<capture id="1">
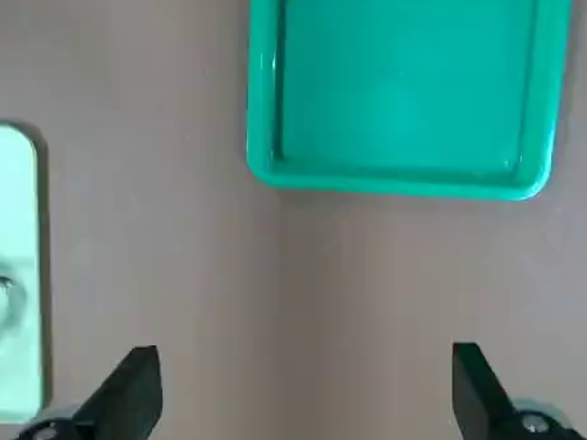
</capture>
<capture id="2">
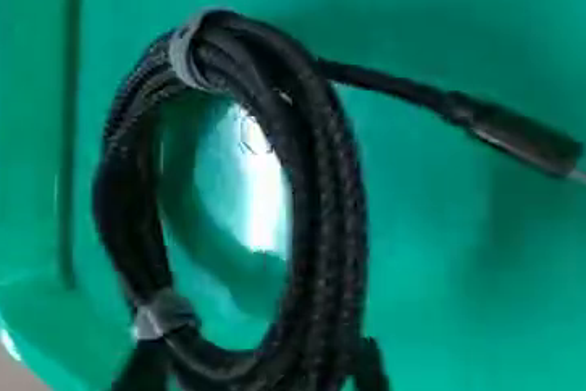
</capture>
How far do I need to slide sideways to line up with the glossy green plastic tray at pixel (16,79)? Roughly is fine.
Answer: Left: 0.11m.
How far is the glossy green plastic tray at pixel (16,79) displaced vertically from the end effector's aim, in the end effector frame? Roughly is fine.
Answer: Up: 0.07m.
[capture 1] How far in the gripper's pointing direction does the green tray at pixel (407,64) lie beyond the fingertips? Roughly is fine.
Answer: 0.41m.
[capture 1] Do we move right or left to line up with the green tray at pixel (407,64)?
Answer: Right.
